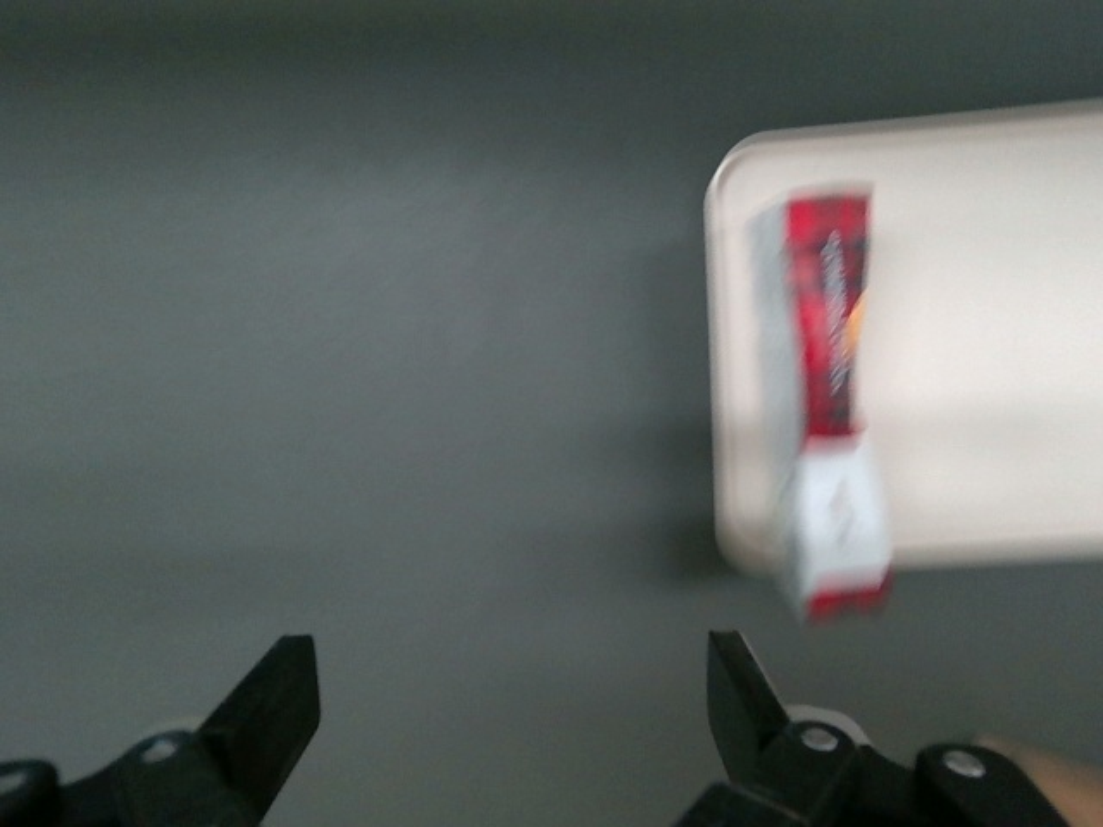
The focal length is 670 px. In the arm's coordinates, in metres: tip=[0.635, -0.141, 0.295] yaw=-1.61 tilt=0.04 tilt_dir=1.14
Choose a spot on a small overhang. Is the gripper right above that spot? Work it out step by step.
Small overhang: at (828, 431)
Spot straight below the gripper: (551, 437)
Gap right in the image ≈ 0.137 m
Gap up in the image ≈ 0.022 m
Image right, in the arm's axes = (cos(yaw), sin(yaw)) = (cos(-1.61), sin(-1.61)) = (-0.039, -0.999)
Image up, in the arm's axes = (-sin(yaw), cos(yaw)) = (0.999, -0.039)
Move = gap right · image right + gap up · image up = 0.137 · (-0.039, -0.999) + 0.022 · (0.999, -0.039) = (0.017, -0.138) m
New position = tip + move = (0.635, -0.141) + (0.017, -0.138) = (0.652, -0.279) m
Length of the move = √(0.017² + (-0.138)²) = 0.139 m
Lined up (within 0.02 m)? 0.139 ≥ 0.02, so no
